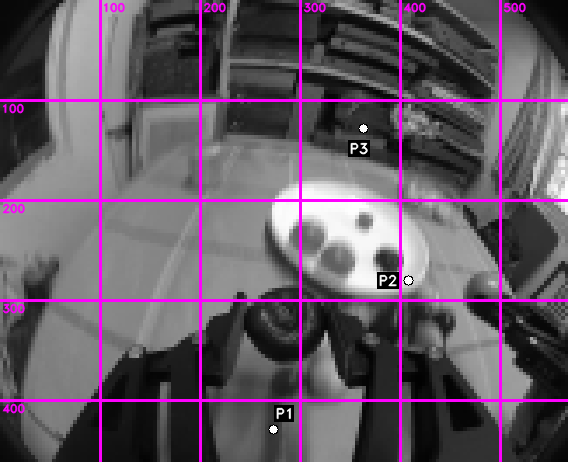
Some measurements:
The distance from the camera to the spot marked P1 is 14.3 centimeters.
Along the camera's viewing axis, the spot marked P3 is 117.0 centimeters out.
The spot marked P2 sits 25.7 centimeters from the camera.
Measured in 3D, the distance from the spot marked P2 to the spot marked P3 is 123.0 centimeters.
